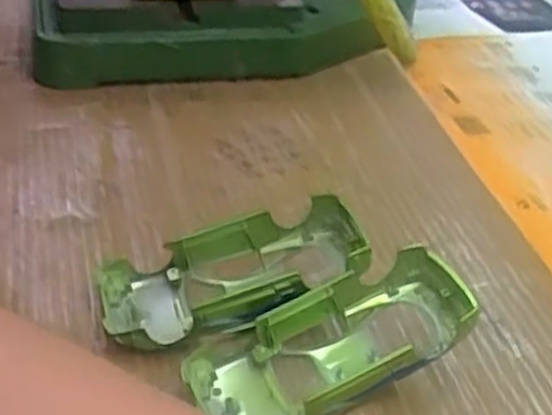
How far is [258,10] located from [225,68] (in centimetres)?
5.1

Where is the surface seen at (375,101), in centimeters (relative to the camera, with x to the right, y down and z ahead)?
(7.3, -7.8, 60.7)

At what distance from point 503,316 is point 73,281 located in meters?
0.223

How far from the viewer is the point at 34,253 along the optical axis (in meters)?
0.429

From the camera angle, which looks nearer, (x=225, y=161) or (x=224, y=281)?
(x=224, y=281)

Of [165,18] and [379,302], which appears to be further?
[165,18]

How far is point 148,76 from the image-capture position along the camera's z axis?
1.943ft

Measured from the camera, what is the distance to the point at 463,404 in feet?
1.252

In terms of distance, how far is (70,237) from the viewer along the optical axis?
17.59 inches

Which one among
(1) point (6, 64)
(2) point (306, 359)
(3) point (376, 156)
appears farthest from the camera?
(1) point (6, 64)

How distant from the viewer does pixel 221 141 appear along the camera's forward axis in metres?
0.532

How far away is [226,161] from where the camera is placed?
52.1cm

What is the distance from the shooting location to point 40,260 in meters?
0.424

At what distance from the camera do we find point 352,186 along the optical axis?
0.535 m

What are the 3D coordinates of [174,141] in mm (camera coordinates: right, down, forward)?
(-65, -43, 532)

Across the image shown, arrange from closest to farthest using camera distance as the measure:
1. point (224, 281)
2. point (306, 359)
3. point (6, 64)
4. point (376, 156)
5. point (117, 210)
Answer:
point (306, 359)
point (224, 281)
point (117, 210)
point (376, 156)
point (6, 64)

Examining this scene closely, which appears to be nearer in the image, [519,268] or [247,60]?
[519,268]

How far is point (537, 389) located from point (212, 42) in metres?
0.339

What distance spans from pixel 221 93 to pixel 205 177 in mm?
127

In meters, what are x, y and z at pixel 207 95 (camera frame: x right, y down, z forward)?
(-0.049, -0.080, 0.595)

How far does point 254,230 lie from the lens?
0.421 metres

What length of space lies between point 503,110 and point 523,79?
2.15 inches

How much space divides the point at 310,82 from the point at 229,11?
79 mm
